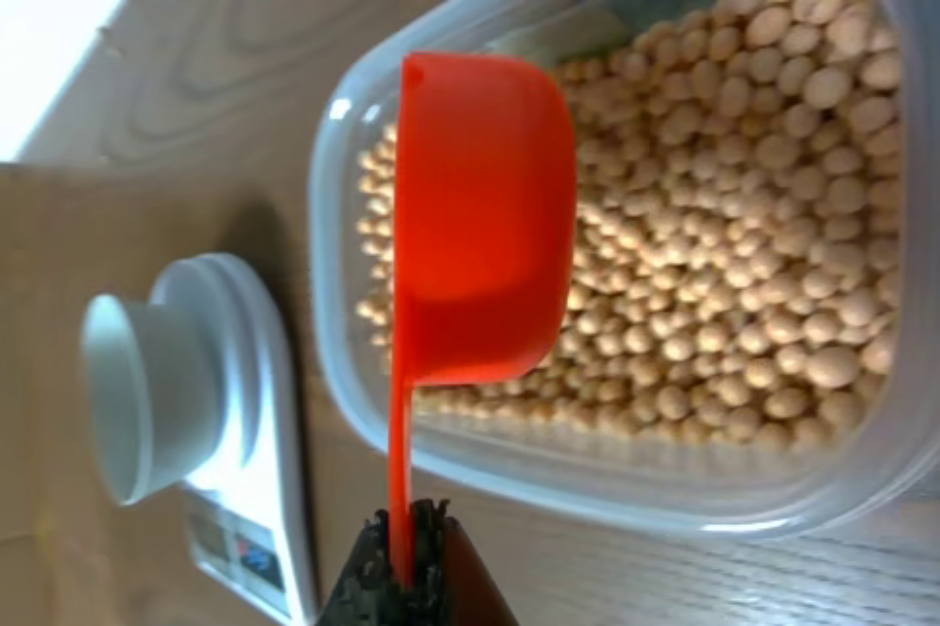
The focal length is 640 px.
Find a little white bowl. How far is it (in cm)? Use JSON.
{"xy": [147, 350], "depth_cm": 32.1}
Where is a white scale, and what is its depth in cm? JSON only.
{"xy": [240, 488], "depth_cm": 38.1}
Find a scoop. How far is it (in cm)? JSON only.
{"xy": [484, 149], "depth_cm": 9.7}
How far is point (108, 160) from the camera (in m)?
0.605
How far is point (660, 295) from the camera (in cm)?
14.7
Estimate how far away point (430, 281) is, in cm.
9.5
